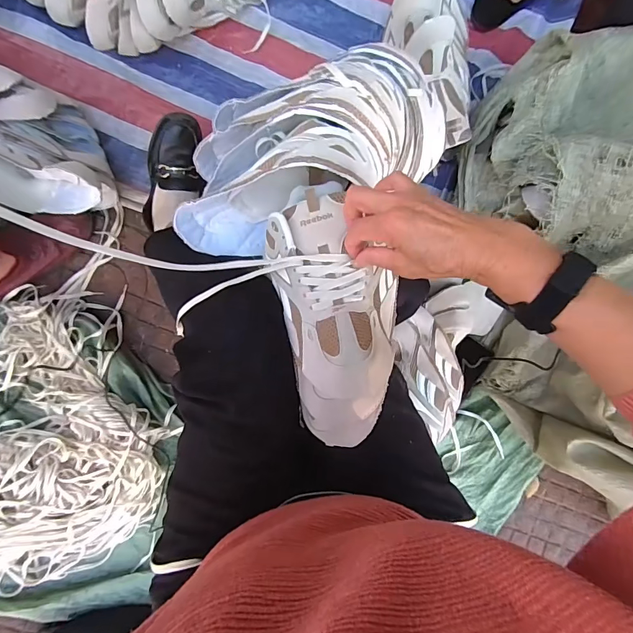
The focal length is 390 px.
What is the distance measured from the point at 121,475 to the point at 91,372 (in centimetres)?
19.6

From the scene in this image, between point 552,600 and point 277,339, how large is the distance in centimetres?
30.5

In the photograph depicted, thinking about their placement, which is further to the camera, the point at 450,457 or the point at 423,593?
the point at 450,457

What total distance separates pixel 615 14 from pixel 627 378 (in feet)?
2.64

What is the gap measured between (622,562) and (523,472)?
655mm

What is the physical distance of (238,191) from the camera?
0.47 metres

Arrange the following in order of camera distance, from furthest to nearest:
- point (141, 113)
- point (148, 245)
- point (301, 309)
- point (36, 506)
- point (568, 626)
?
1. point (141, 113)
2. point (36, 506)
3. point (148, 245)
4. point (301, 309)
5. point (568, 626)

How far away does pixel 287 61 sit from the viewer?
0.82m

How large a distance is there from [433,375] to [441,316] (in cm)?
10.2

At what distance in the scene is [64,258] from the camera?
758 mm

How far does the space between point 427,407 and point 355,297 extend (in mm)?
318

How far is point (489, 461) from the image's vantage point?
2.679 feet

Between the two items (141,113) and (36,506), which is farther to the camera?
(141,113)

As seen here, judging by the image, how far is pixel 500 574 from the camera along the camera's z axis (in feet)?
0.71

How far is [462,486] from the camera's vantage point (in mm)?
812

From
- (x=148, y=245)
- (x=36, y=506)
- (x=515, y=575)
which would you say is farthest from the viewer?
(x=36, y=506)

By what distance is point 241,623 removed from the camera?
0.674ft

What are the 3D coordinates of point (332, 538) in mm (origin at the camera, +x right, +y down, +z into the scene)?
(12, 165, 287)

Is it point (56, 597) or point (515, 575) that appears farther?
point (56, 597)

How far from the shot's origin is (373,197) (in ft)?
1.12

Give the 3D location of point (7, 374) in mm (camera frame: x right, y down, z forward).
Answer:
(-560, 105, 722)

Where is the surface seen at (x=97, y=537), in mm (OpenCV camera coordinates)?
(-406, 412, 730)

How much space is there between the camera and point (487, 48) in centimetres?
83.7
